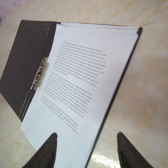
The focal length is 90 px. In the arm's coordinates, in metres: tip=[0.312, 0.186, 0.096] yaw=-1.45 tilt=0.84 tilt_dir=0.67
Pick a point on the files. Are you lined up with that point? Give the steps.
Files: pixel (83, 73)
Spot straight below the gripper: (109, 124)
Error right in the picture ≈ -0.048 m
Error up in the picture ≈ 0.094 m
Picture right, in the arm's axes = (cos(yaw), sin(yaw)) = (cos(-1.45), sin(-1.45)) = (0.121, -0.993)
Picture up, in the arm's axes = (-sin(yaw), cos(yaw)) = (0.993, 0.121)
Move = error right × picture right + error up × picture up = -0.048 × (0.121, -0.993) + 0.094 × (0.993, 0.121) = (0.088, 0.059) m
Target = tip + move = (0.312, 0.186) + (0.088, 0.059) = (0.400, 0.245) m
Distance to move = √(0.088² + 0.059²) = 0.106 m
Lined up (within 0.02 m)? 0.106 ≥ 0.02, so no
